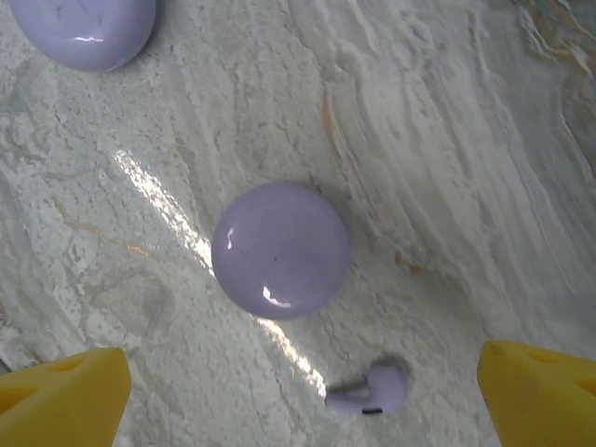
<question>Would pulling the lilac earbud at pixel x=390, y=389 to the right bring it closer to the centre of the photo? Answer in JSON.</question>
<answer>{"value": "no"}</answer>
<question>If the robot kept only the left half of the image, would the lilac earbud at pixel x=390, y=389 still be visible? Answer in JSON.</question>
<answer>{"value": "no"}</answer>
